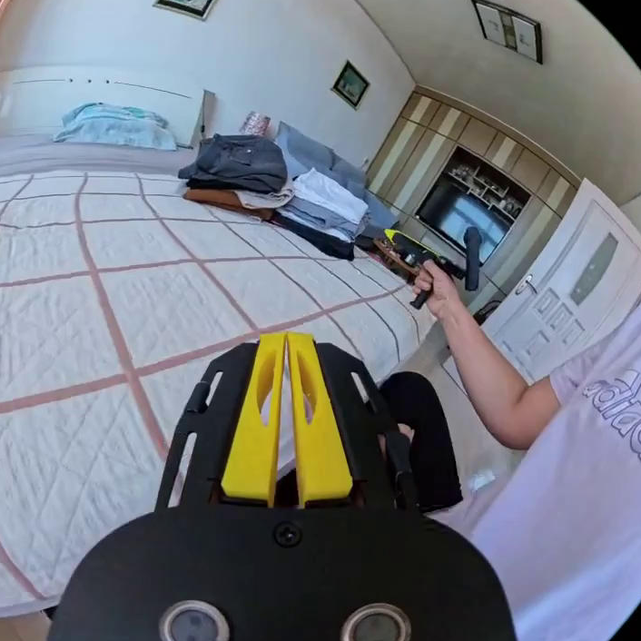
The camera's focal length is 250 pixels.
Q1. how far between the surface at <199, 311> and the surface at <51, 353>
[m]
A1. 0.202

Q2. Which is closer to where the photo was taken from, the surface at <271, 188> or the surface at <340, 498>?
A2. surface at <340, 498>

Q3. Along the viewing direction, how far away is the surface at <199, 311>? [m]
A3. 0.329

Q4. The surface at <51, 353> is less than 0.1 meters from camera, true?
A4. no

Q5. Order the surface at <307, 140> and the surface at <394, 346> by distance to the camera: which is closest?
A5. surface at <394, 346>

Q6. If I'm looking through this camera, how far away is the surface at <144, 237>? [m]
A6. 0.401

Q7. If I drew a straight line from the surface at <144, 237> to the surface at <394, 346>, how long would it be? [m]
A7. 0.607

